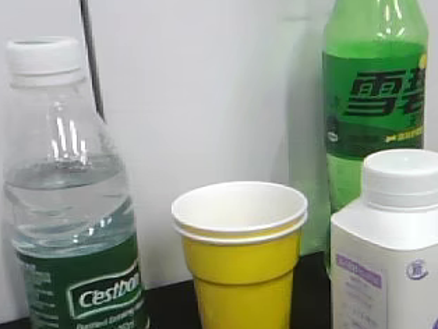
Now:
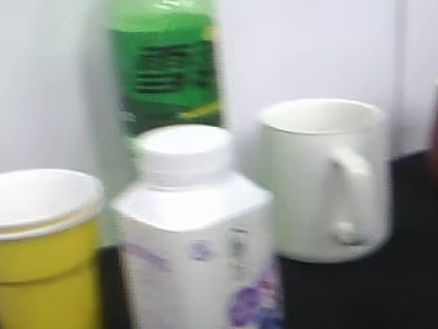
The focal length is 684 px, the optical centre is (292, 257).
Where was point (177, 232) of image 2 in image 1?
[395, 250]
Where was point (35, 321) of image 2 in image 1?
[239, 322]
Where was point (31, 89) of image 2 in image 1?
[243, 107]
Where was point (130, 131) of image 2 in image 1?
[332, 150]
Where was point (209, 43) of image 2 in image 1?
[422, 71]
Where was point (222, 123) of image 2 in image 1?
[420, 148]
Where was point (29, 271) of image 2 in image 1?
[242, 274]
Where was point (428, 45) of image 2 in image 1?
out of view
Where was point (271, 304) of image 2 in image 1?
out of view
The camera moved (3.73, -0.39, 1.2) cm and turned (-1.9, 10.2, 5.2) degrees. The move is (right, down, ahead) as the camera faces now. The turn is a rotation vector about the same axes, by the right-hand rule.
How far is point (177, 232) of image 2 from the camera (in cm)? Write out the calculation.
Same point in image 1: (395, 250)
Lens distortion: small
With the camera's turn undone = (395, 250) rotated by (1.9, -10.2, -5.2) degrees = (271, 224)
Shift in x = 271 - 177 = 94 px
Pixels from centre = 271 - 292 = -21 px
Depth = (focal length * move right - pixels from centre * move ahead) / shift = (684 * 3.73 - (-21) * 1.2) / 94 = (2551.32 - (-25.2)) / 94 = 2576.52 / 94 = 27.4 cm
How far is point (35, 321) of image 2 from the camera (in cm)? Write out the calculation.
Same point in image 1: (239, 322)
Lens distortion: small
With the camera's turn undone = (239, 322) rotated by (1.9, -10.2, -5.2) degrees = (119, 311)
Shift in x = 119 - 35 = 84 px
Pixels from centre = 119 - 292 = -173 px
Depth = (focal length * move right - pixels from centre * move ahead) / shift = (684 * 3.73 - (-173) * 1.2) / 84 = (2551.32 - (-207.6)) / 84 = 2758.92 / 84 = 32.8 cm
